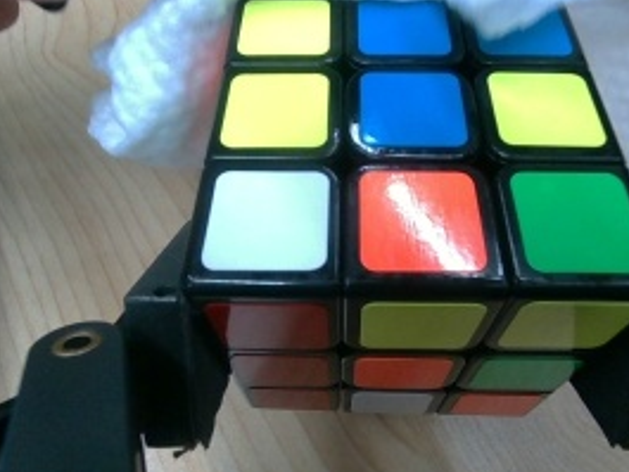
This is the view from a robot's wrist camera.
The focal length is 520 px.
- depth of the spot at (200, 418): 7.1 cm
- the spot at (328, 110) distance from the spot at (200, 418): 4.5 cm
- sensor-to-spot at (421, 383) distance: 7.7 cm
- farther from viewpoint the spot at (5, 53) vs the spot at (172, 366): the spot at (5, 53)
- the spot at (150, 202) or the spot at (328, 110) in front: the spot at (328, 110)
